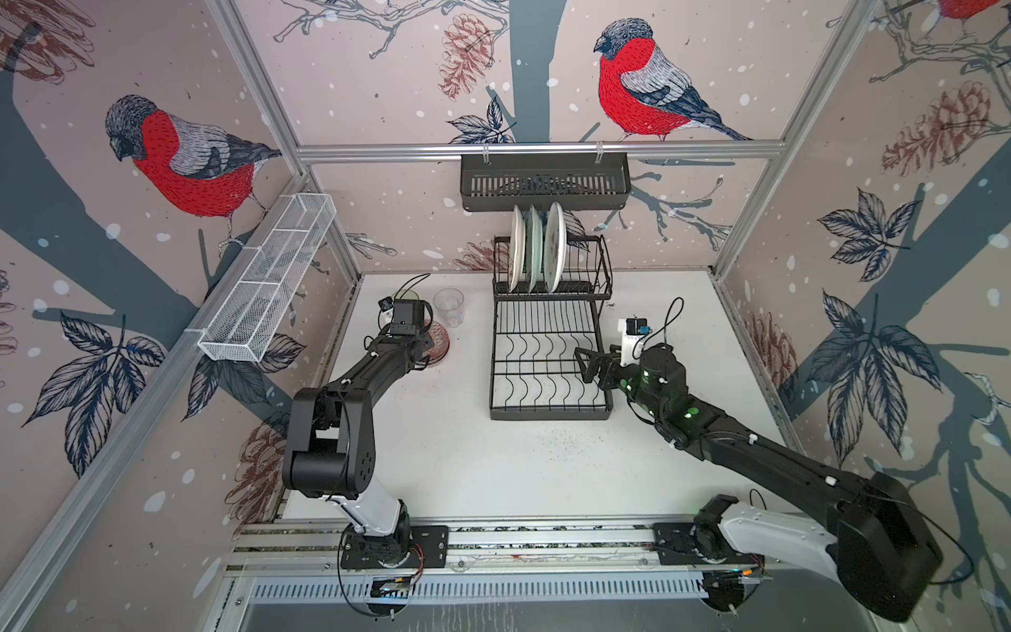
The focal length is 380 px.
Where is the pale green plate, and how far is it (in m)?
(534, 235), 0.780 m
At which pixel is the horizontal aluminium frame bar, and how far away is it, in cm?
(305, 151), 94.4 cm
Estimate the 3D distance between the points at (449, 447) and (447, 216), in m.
0.636
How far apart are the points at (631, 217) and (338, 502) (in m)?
1.003
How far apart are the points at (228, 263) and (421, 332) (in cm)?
39.4
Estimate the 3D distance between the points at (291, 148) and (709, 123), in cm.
101.0
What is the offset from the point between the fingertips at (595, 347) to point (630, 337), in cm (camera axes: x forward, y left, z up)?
-10.3, -4.3, 3.0
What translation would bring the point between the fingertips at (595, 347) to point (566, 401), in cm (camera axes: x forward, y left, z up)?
10.6, 4.8, -14.2
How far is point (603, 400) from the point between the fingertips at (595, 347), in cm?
18.8
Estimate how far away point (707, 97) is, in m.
0.877
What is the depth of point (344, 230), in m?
1.149
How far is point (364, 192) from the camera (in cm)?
105.9
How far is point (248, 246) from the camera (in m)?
0.786
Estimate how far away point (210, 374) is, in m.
0.709
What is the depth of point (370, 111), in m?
0.894
